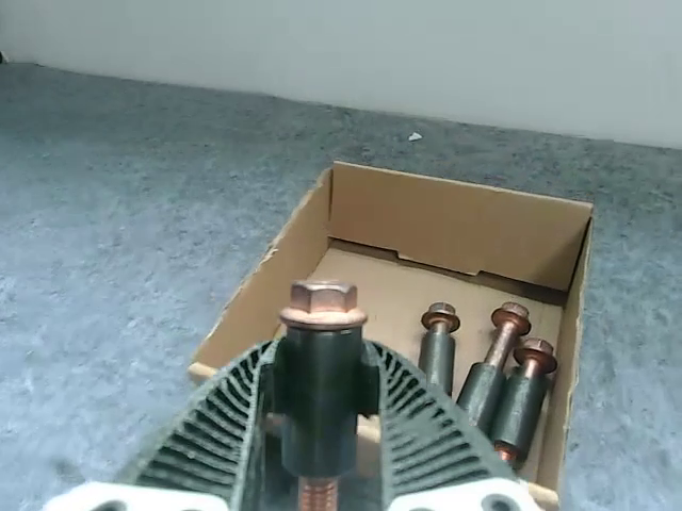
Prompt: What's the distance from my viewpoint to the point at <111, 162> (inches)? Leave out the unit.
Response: 16.6

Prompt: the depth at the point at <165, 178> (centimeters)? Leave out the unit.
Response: 39.6

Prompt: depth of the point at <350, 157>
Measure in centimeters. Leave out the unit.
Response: 39.3

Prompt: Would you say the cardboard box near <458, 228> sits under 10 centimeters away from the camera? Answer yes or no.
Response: no

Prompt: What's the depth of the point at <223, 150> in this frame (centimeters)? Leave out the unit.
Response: 41.7

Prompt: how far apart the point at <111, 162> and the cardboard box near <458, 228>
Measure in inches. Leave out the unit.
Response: 12.4

